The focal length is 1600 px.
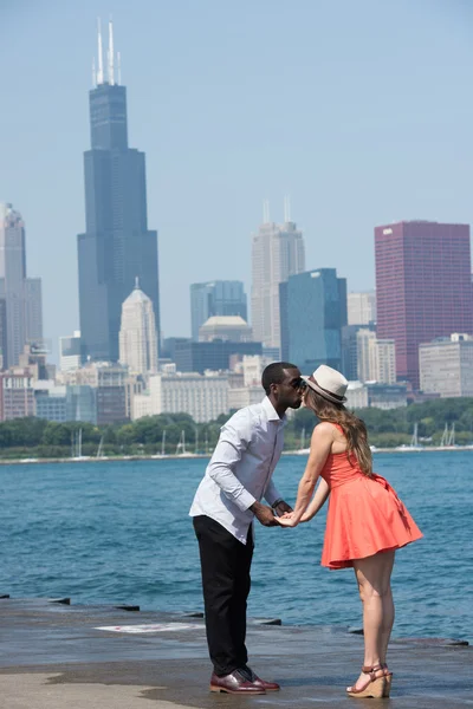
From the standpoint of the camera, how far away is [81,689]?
756 cm

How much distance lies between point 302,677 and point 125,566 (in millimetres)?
27514

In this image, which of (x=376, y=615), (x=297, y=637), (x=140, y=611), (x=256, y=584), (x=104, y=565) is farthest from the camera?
(x=104, y=565)

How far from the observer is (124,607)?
13.0 m

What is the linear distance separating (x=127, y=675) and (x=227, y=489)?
110 cm

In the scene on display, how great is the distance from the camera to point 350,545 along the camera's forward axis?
7.90 metres

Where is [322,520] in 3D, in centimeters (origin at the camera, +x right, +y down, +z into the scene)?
(304, 590, 5681)

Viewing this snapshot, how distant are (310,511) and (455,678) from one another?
1.16 meters

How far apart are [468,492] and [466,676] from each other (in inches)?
2679

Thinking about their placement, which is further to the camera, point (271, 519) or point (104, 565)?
point (104, 565)

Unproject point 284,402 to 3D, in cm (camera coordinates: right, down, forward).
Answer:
(24, 24, 805)

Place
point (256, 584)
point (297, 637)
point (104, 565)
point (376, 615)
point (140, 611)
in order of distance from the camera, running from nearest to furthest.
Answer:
1. point (376, 615)
2. point (297, 637)
3. point (140, 611)
4. point (256, 584)
5. point (104, 565)

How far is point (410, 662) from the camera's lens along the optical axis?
9102mm

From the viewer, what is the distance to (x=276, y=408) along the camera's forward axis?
26.6 ft

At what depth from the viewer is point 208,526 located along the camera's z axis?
815cm

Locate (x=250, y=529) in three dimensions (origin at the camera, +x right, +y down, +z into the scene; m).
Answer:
(0.07, 0.90, 8.23)

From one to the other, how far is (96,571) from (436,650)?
24.6m

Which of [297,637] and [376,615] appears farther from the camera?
[297,637]

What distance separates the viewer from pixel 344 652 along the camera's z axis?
955 cm

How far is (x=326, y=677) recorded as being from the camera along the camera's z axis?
8336 mm

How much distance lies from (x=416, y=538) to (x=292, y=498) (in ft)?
202

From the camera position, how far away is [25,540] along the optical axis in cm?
4581

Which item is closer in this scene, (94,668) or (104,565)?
(94,668)
